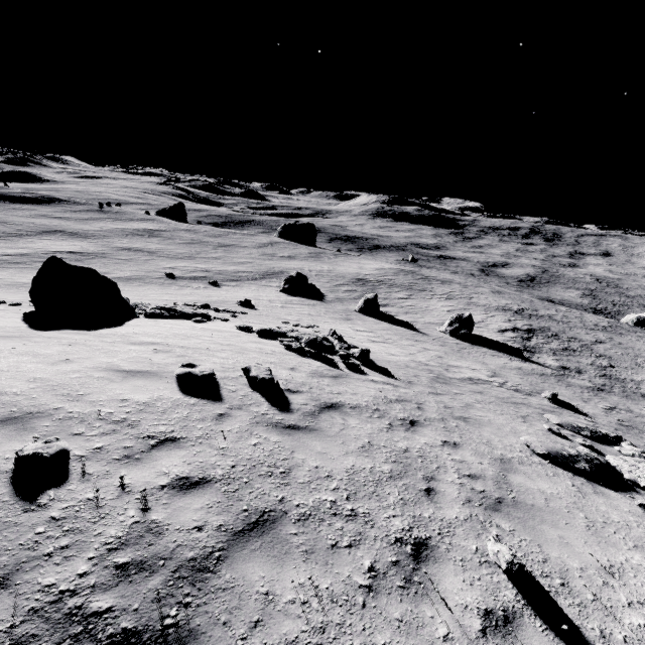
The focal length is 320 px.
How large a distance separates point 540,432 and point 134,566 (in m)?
11.5

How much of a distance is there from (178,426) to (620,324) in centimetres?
6013

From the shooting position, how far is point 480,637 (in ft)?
11.3

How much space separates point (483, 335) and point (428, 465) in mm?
27423

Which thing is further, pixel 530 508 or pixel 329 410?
pixel 329 410

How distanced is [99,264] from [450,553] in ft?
169

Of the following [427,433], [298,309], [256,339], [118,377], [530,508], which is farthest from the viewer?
[298,309]

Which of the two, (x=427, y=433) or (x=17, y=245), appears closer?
(x=427, y=433)

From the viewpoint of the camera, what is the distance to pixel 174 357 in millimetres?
9109

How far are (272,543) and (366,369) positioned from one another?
9272 mm

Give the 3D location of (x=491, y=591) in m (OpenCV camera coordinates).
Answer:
(2.11, 3.36, 4.03)

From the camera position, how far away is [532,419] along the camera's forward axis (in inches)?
464

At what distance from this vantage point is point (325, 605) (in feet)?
11.1

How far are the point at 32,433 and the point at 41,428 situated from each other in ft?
0.51

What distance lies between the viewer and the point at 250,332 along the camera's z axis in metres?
15.6

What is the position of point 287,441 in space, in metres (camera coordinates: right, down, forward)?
(-0.66, 2.26, 6.09)

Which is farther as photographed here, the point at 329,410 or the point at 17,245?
the point at 17,245

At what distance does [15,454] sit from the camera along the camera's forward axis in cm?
409

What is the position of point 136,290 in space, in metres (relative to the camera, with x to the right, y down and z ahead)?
(-18.34, -3.13, 31.81)

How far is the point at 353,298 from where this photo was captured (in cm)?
3944

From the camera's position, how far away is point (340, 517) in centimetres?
459

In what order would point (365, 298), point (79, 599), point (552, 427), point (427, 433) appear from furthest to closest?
point (365, 298) → point (552, 427) → point (427, 433) → point (79, 599)

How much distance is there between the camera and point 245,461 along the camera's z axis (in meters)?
5.24
